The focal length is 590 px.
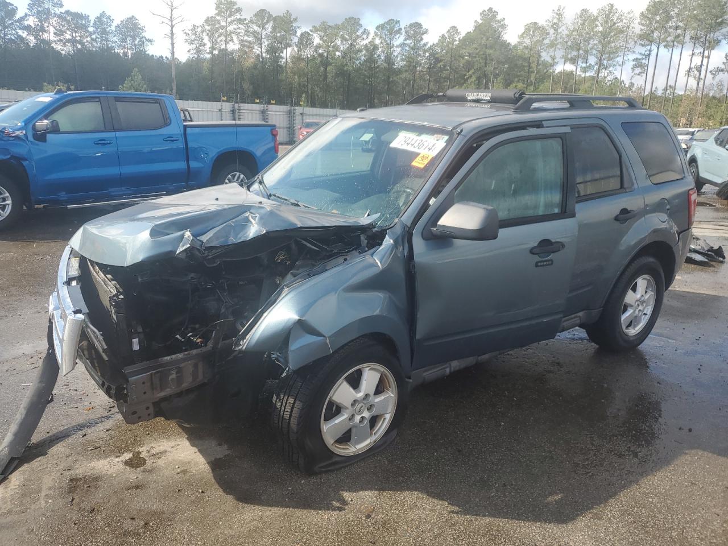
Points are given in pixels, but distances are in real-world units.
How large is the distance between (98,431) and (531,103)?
3.46 meters

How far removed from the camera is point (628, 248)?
435cm

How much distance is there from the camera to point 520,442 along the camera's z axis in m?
3.51

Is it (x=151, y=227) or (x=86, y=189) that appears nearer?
(x=151, y=227)

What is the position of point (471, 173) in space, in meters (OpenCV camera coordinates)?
(0.62, -0.58, 3.42)

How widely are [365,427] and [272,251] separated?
1070 mm

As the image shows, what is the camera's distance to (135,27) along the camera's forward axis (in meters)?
71.2

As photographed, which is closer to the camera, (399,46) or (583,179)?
(583,179)

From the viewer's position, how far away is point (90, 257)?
303cm

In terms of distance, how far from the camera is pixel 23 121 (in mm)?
8289

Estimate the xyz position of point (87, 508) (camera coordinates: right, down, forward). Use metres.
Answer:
(-1.30, 1.11, 2.77)

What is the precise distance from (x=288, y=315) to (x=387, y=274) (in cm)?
61

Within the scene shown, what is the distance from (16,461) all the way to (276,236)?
1.80 metres

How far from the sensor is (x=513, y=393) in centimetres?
414

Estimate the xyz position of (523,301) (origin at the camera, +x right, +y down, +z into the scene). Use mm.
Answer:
(1004, 181, 3697)

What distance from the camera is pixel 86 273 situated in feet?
10.9

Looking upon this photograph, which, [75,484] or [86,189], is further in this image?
[86,189]

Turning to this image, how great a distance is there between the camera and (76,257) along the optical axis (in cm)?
352

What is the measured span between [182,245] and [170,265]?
198mm

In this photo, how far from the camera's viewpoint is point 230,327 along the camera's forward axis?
9.44 feet

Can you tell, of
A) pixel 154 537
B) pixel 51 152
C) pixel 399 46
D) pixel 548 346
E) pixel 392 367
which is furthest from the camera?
pixel 399 46

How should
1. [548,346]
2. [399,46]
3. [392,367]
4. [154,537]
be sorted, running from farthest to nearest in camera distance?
[399,46] > [548,346] > [392,367] > [154,537]

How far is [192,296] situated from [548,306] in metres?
2.27
